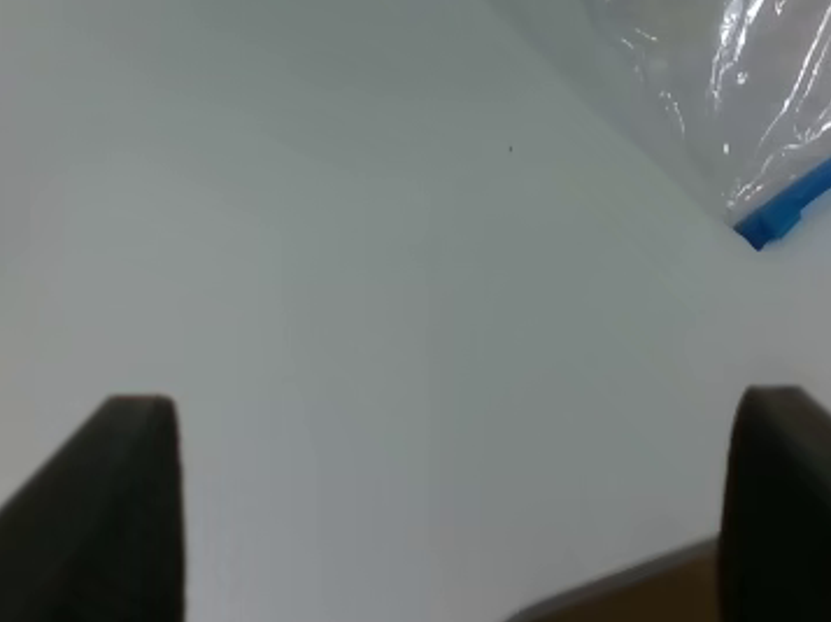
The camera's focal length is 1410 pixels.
### What's the distance between the gripper's fingertips and the bag at pixel (827, 26)?
~40.0 cm

